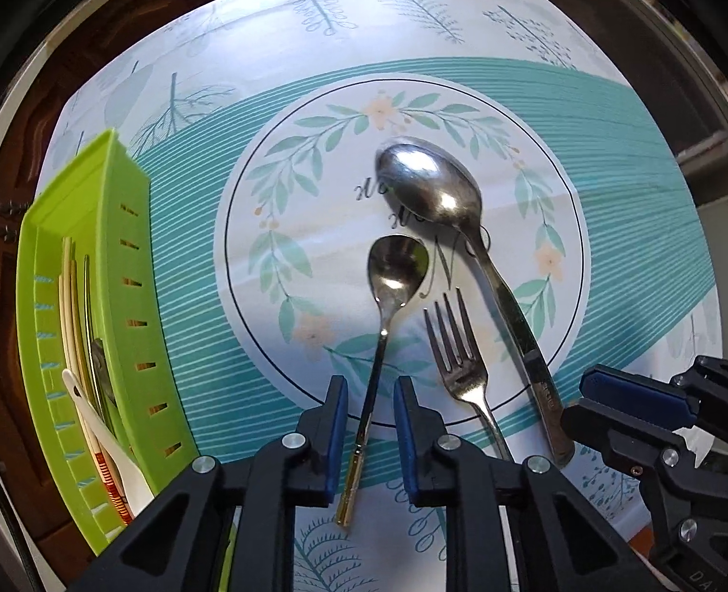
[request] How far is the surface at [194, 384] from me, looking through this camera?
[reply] The surface at [194, 384] is at a depth of 12.4 centimetres.
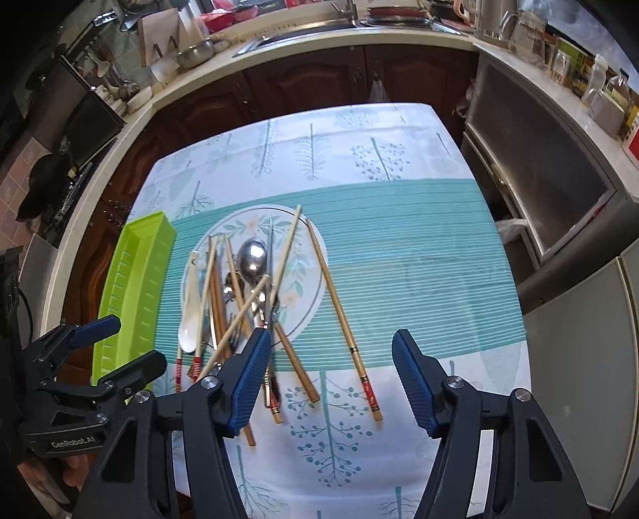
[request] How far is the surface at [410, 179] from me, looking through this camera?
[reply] The surface at [410, 179] is at a depth of 30.6 centimetres.
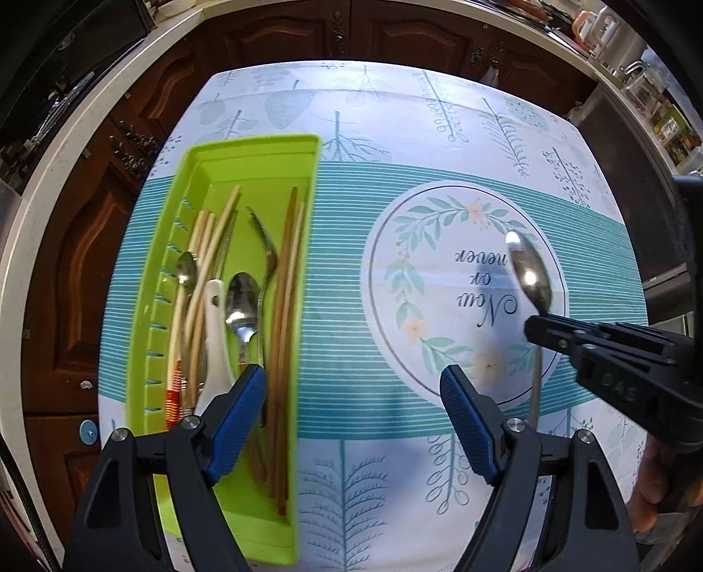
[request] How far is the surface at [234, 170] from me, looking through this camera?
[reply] The surface at [234, 170] is at a depth of 20.2 centimetres.
